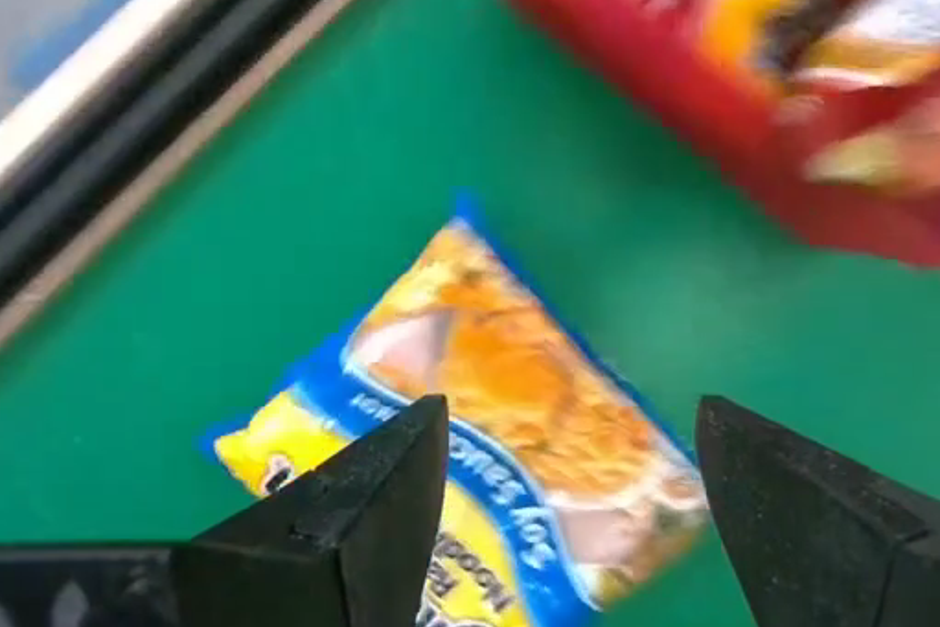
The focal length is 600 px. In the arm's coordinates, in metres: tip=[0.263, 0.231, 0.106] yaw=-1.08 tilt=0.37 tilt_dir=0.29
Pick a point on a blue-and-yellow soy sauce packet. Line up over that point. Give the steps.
Blue-and-yellow soy sauce packet: at (481, 421)
Where the gripper would land: (536, 382)
Offset right in the picture ≈ -0.016 m
Offset up in the picture ≈ -0.012 m
Picture right, in the arm's axes = (cos(yaw), sin(yaw)) = (cos(-1.08), sin(-1.08)) = (0.471, -0.882)
Picture up, in the arm's axes = (-sin(yaw), cos(yaw)) = (0.882, 0.471)
Move = offset right × picture right + offset up × picture up = -0.016 × (0.471, -0.882) + (-0.012) × (0.882, 0.471) = (-0.018, 0.008) m
Goal = tip + move = (0.263, 0.231) + (-0.018, 0.008) = (0.245, 0.239) m
Length of the move = √((-0.018)² + 0.008²) = 0.01970 m
Lined up before moving (within 0.02 m)? 0.01970 < 0.02, so yes
